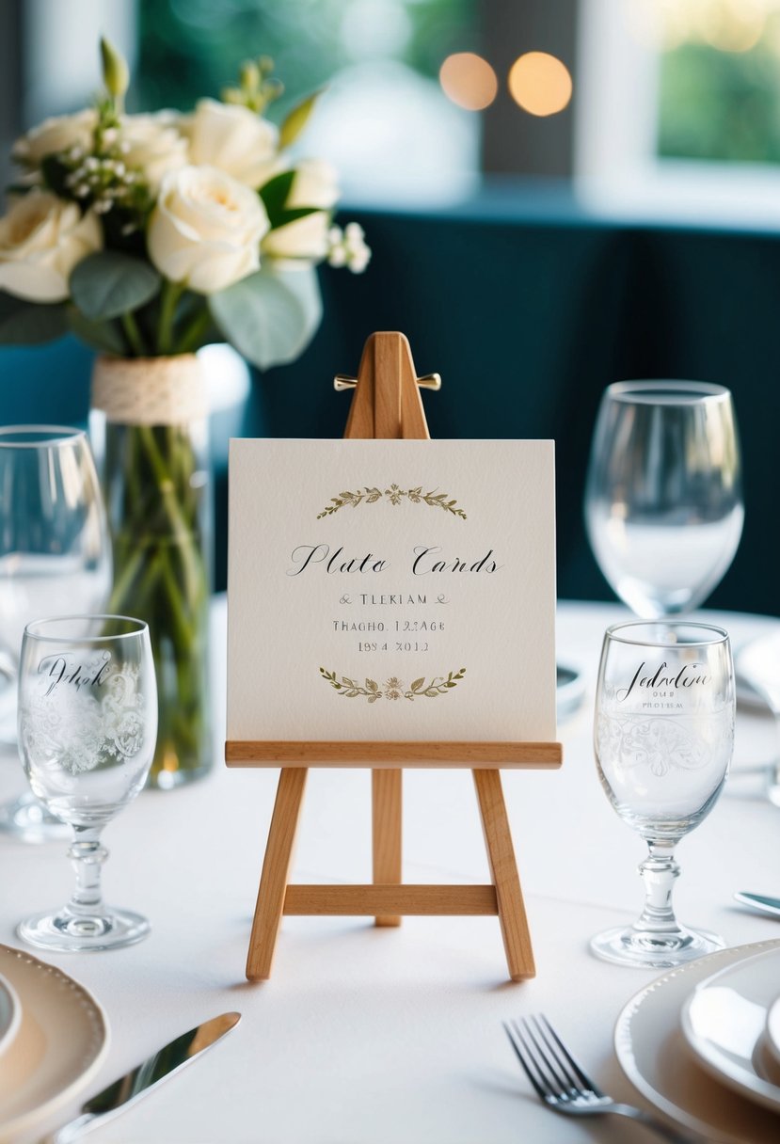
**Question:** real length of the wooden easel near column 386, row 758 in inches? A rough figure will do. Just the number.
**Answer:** 10

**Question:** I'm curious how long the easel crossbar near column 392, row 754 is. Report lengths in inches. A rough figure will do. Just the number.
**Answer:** 5

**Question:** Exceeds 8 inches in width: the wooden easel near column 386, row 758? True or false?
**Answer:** false

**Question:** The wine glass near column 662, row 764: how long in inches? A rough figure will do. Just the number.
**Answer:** 5

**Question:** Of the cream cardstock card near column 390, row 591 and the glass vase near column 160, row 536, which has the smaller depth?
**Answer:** cream cardstock card

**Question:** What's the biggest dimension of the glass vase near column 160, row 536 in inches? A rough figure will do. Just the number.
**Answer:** 8

